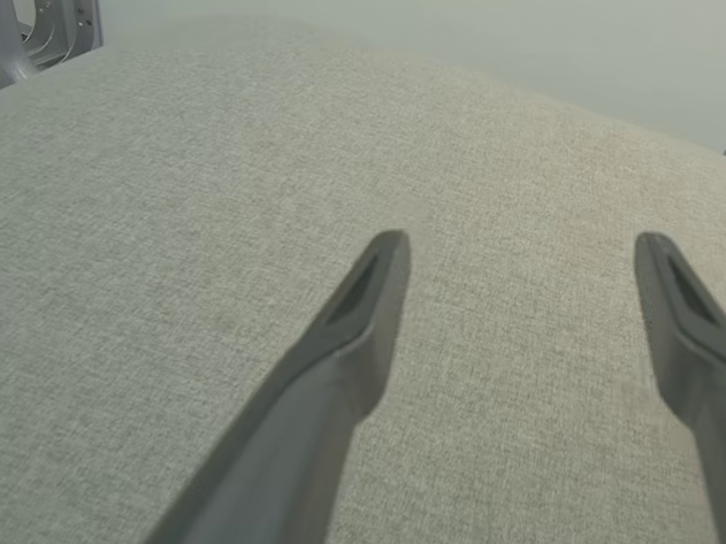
Q: Okay, the grey cushion at (x=114, y=202) versus the point at (x=634, y=33): which one's closer to the camera?
A: The grey cushion at (x=114, y=202)
Q: Okay, the point at (x=17, y=66) versus the point at (x=486, y=410): which one's closer to the camera?
A: The point at (x=486, y=410)
Q: Okay, the point at (x=519, y=198) versus the point at (x=249, y=443): which one's closer to the camera?
A: The point at (x=249, y=443)
Q: Okay, the point at (x=591, y=2) versus the point at (x=715, y=422): which one's closer to the camera?
A: The point at (x=715, y=422)
